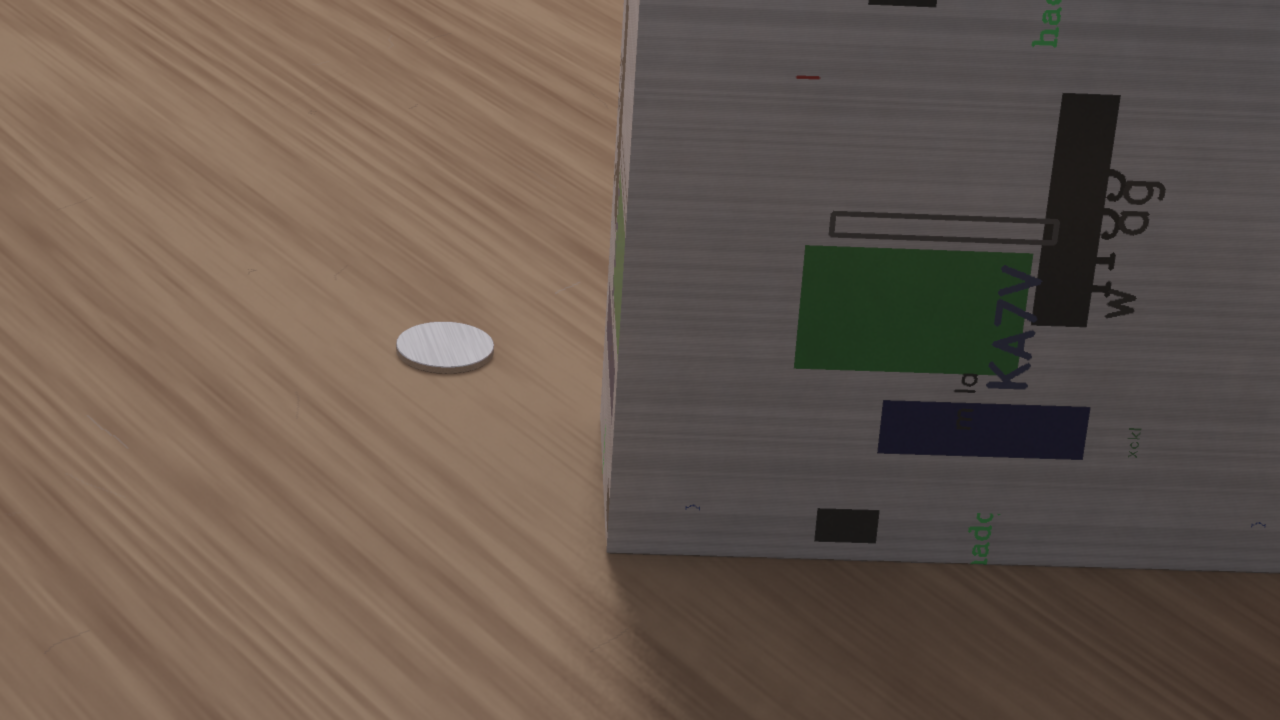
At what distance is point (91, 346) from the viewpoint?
667mm

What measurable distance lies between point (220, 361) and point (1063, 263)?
210mm

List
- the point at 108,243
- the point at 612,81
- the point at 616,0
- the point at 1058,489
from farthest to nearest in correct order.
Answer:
1. the point at 616,0
2. the point at 612,81
3. the point at 108,243
4. the point at 1058,489

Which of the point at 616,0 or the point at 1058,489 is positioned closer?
the point at 1058,489

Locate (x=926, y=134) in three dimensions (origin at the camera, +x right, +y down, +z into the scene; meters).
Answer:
(0.057, -0.045, 0.553)

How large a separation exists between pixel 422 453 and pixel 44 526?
8.7 cm

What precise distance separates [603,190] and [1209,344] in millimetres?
230

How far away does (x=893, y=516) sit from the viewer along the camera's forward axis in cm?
59.4

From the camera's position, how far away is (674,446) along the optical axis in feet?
1.917

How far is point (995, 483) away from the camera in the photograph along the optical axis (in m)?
0.591

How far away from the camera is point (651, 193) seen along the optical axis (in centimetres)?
55.7

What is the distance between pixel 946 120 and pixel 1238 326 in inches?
3.09

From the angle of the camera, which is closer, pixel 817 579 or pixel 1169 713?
pixel 1169 713

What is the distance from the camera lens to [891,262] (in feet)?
1.857

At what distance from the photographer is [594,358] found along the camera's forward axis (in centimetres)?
67.6

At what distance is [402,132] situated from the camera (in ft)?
2.596

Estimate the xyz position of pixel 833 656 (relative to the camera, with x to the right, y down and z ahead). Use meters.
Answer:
(0.039, 0.060, 0.567)

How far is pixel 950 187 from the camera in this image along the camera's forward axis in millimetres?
559

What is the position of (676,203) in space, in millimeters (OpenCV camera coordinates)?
(7, -31, 558)

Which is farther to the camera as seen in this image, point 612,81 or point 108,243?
point 612,81

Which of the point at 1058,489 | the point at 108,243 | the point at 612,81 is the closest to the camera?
the point at 1058,489

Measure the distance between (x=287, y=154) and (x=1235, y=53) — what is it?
1.022ft
